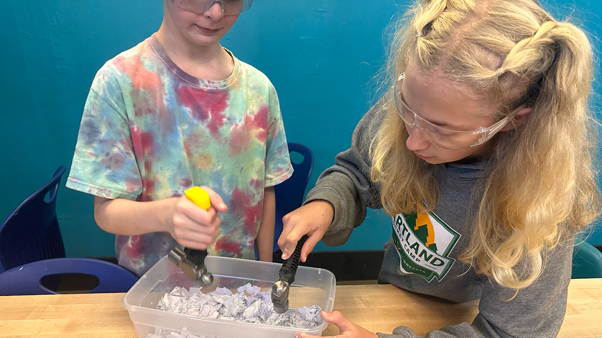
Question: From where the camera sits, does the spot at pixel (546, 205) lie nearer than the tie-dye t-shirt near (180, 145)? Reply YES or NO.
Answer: YES

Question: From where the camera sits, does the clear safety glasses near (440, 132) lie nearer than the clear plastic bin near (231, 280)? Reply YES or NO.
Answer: YES

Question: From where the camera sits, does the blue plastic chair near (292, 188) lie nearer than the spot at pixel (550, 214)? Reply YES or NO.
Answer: NO

